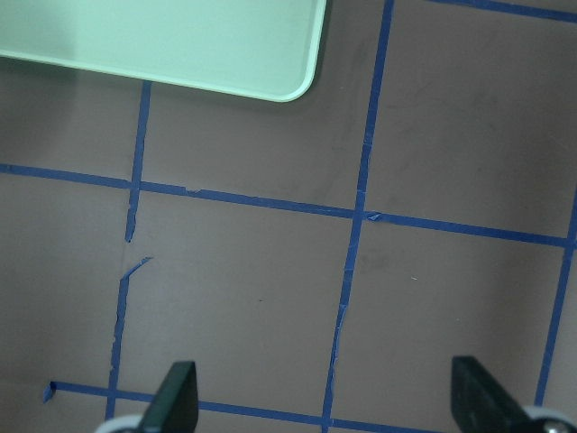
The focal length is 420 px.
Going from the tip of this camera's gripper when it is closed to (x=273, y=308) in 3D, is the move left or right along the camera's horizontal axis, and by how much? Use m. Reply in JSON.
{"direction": "left", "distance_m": 0.030}

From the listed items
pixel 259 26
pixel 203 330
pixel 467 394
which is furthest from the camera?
pixel 203 330

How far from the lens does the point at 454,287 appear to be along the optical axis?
46.4 cm

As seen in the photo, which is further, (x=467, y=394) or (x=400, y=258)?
(x=400, y=258)

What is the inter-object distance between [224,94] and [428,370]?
37.9cm

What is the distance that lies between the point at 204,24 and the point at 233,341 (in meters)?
0.34

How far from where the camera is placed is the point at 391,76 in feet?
1.46

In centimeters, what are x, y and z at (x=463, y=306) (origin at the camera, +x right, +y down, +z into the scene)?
(19.4, 9.8, 46.6)

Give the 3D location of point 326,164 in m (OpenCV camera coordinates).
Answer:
(0.040, -0.058, 0.452)

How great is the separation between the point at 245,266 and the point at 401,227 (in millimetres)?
176

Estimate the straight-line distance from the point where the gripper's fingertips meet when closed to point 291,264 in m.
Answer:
0.30

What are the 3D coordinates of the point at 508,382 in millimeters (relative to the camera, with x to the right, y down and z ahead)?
(248, 187, 473)

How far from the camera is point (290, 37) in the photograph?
1.442 ft

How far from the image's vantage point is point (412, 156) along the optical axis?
1.482 ft

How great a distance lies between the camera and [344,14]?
1.441 ft

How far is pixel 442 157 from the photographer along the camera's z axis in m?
0.45

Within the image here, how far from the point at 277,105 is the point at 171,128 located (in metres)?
0.12

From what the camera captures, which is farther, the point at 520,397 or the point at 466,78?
the point at 520,397

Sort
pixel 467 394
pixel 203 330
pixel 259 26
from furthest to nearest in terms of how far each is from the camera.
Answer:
pixel 203 330 > pixel 259 26 > pixel 467 394

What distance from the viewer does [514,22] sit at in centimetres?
44.0

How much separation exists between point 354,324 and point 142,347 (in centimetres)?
23.8

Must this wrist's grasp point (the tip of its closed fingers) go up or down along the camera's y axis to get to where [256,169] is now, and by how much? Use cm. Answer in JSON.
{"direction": "up", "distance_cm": 11.1}

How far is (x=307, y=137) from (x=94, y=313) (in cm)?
30.5

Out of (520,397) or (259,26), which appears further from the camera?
(520,397)

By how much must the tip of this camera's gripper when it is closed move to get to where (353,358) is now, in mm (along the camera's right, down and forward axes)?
(60, 100, 310)

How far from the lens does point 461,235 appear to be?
459 mm

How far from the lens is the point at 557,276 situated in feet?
1.52
